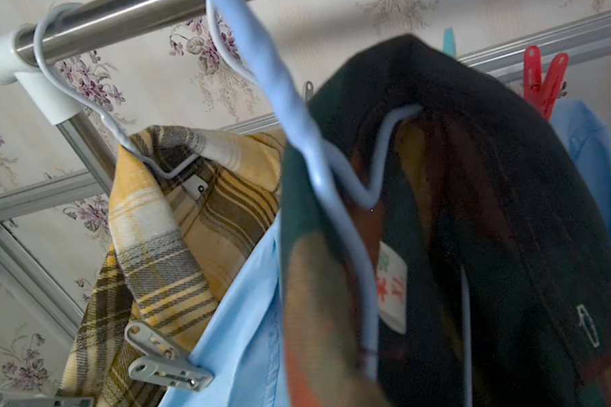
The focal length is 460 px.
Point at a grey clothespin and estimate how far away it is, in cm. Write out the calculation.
Location: (162, 367)
Edges: (127, 342), (198, 391)
Size in pixels = √((198 − 127)² + (391 − 342)²) = 86 px
Actual size ≈ 5.3 cm
Distance from the camera = focal length × actual size / size in pixels = 460 × 5.3 / 86 = 28.3 cm
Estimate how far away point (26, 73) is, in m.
0.282
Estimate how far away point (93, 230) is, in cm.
79.8
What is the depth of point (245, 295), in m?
0.274
